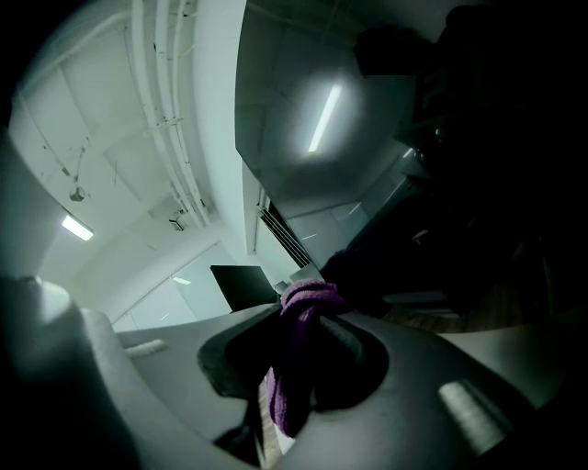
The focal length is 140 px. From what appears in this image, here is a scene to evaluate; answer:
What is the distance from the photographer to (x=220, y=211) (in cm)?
251.4

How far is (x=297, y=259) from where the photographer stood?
1.493 meters

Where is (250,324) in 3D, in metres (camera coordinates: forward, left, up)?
(0.070, 0.025, -0.052)

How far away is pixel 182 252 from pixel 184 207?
890mm

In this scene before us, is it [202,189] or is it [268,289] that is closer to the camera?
[268,289]

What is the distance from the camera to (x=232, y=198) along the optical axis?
1475mm

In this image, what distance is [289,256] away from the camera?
62.84 inches

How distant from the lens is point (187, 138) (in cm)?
127.6

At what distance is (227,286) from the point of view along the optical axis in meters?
0.371

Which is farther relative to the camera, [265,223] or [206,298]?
[206,298]

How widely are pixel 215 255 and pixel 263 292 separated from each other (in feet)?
7.726

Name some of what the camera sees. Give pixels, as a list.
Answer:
- cloth [299, 349]
- dark glossy screen [496, 184]

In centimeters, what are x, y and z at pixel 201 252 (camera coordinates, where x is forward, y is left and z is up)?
(245.2, 181.8, -37.1)

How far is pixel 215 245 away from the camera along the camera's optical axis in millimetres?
2611

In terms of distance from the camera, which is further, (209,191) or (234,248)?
(234,248)

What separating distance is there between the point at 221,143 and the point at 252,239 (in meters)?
1.468

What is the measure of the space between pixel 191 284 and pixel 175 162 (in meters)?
2.067

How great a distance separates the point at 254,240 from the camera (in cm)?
228.2
